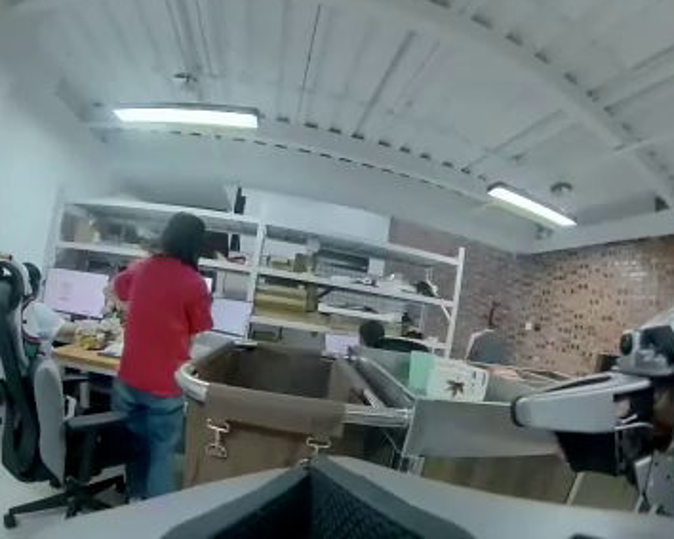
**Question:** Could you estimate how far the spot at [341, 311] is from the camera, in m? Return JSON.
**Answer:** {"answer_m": 2.41}

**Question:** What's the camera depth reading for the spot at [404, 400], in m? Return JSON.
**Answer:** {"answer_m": 0.37}

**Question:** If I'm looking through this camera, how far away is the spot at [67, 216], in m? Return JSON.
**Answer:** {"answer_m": 2.08}

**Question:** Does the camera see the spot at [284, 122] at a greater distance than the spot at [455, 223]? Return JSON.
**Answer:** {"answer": false}

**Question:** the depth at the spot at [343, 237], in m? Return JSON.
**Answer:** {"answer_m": 2.64}

